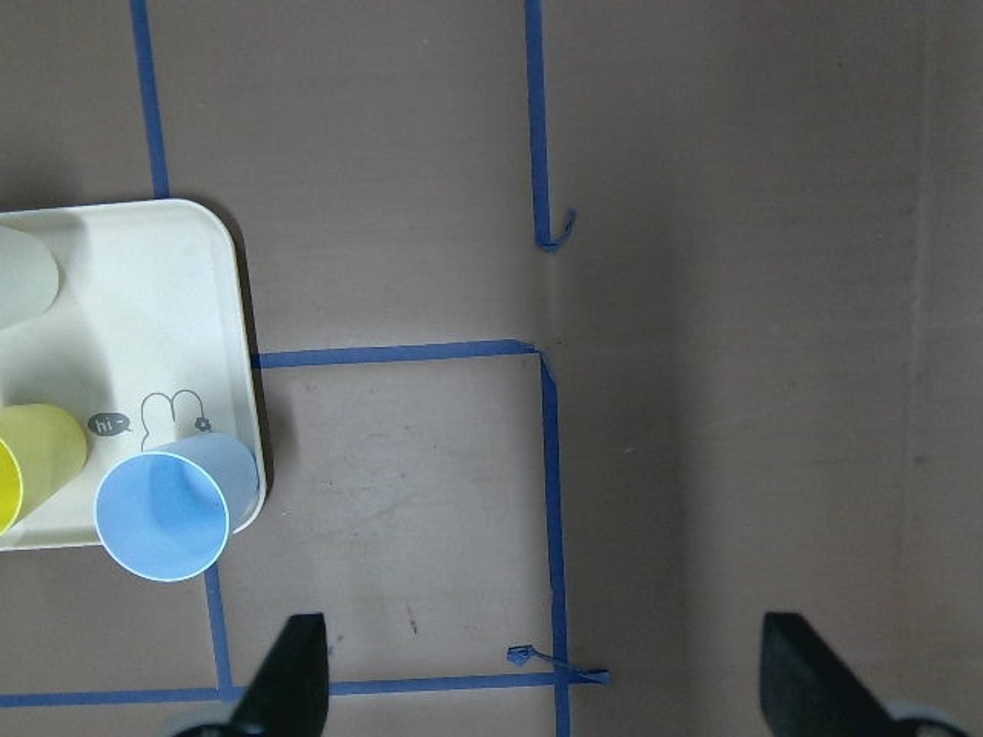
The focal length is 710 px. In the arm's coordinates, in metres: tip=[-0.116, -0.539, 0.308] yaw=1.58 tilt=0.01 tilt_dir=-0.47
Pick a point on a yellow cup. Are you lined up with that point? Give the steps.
Yellow cup: at (42, 441)
Spot straight below the gripper: (519, 401)
Error right in the picture ≈ -0.287 m
Error up in the picture ≈ -0.009 m
Picture right, in the arm's axes = (cos(yaw), sin(yaw)) = (cos(1.58), sin(1.58)) = (-0.009, 1.000)
Picture up, in the arm's axes = (-sin(yaw), cos(yaw)) = (-1.000, -0.009)
Move = error right × picture right + error up × picture up = -0.287 × (-0.009, 1.000) + (-0.009) × (-1.000, -0.009) = (0.012, -0.287) m
New position = tip + move = (-0.116, -0.539) + (0.012, -0.287) = (-0.104, -0.826) m
Distance to move = √(0.012² + (-0.287)²) = 0.287 m
Lined up (within 0.02 m)? 0.287 ≥ 0.02, so no
